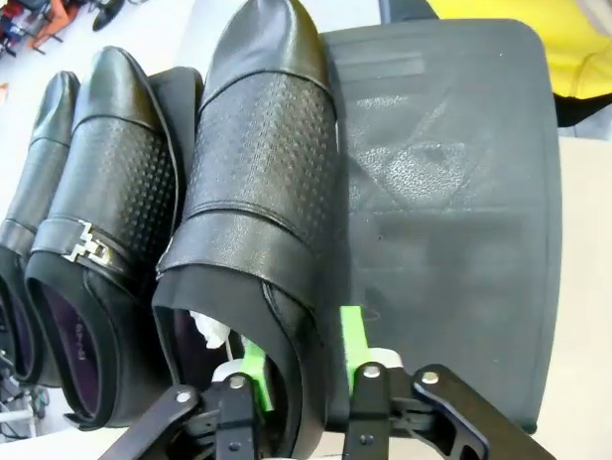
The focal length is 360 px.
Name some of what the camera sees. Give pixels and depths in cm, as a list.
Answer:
- stand (449, 187): 18.4 cm

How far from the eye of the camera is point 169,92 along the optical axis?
23.4 centimetres

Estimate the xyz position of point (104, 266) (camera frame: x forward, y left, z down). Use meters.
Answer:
(0.178, 0.112, 0.020)

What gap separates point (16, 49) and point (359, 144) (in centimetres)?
492.9

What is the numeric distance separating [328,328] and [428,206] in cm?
8.9

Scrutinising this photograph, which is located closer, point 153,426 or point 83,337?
point 153,426

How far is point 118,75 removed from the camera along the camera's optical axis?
217 millimetres

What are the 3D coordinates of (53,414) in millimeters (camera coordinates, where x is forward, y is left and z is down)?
(1657, 1600, 1168)

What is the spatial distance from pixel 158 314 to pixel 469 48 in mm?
208

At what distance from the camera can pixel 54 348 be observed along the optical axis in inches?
7.72

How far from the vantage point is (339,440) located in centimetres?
26.9

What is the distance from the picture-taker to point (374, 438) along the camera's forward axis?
73 millimetres

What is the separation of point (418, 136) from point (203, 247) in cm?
12.8

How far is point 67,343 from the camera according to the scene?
20.9cm

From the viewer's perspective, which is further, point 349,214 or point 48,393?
point 48,393

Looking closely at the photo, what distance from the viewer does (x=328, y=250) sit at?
16.0cm

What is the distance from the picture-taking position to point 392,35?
184 mm

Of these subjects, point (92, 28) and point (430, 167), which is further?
point (92, 28)
